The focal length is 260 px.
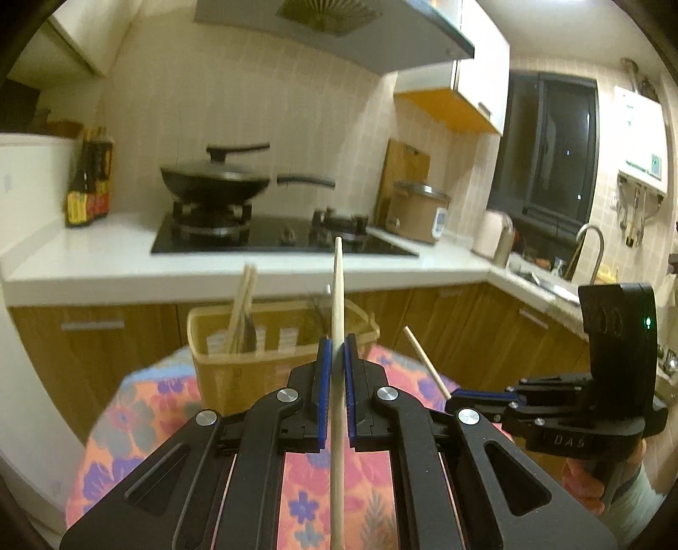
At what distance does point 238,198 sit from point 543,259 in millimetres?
1590

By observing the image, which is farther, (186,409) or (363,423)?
(186,409)

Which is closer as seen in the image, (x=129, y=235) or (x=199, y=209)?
(x=129, y=235)

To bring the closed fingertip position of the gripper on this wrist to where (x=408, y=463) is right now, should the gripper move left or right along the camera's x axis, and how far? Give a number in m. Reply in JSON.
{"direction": "right", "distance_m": 0.017}

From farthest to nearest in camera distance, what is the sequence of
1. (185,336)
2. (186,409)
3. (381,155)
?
(381,155) > (185,336) > (186,409)

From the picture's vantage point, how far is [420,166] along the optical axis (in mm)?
1281

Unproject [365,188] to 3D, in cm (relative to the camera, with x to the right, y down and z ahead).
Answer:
(12.6, -44.1, 118.7)

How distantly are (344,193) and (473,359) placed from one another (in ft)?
3.11

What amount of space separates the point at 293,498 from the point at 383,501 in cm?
9.8

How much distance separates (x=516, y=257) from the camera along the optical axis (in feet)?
4.30

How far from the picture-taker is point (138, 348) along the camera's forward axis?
36.5cm

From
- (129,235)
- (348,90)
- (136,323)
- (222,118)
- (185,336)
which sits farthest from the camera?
(348,90)

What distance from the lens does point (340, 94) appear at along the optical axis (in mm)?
910

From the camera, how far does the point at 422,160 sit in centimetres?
127.2

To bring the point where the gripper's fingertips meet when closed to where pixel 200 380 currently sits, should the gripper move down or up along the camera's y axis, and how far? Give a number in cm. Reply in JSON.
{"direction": "down", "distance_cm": 4.8}

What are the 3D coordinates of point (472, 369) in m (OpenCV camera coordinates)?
(0.595, 0.397, 1.008)

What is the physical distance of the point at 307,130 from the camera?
0.93 meters

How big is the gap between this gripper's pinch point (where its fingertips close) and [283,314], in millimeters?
156

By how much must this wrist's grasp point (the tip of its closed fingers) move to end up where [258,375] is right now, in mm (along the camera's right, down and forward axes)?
(-68, 45, 73)

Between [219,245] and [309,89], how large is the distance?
78.8 cm

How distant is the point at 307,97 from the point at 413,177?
70.0 centimetres

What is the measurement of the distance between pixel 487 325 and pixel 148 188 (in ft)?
4.66

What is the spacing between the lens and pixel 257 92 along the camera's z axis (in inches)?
29.51

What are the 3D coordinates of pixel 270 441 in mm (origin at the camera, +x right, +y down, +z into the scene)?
(-19, 43, 59)

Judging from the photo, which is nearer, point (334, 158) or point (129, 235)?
point (129, 235)

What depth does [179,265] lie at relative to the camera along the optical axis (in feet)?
1.26

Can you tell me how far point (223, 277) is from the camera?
1.323 ft
